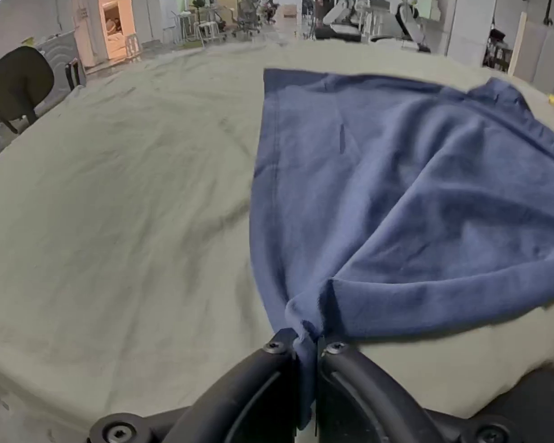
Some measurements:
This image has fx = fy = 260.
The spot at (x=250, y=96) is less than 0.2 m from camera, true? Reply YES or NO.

NO.

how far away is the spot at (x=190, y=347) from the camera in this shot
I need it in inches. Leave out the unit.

4.9

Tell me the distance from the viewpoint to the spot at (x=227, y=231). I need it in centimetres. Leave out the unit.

17.8

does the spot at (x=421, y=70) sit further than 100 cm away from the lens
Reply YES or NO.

NO.

